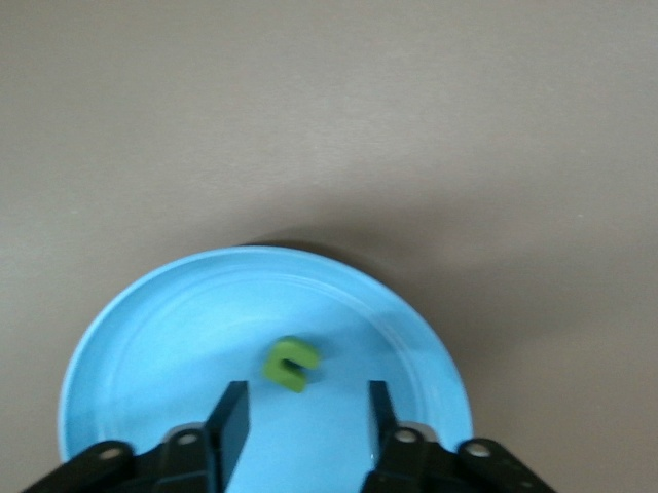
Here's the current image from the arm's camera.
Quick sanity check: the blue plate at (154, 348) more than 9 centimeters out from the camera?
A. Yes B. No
A

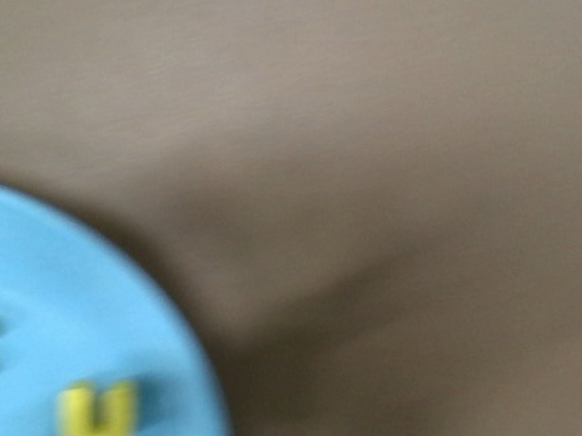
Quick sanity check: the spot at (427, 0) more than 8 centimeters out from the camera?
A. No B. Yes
B

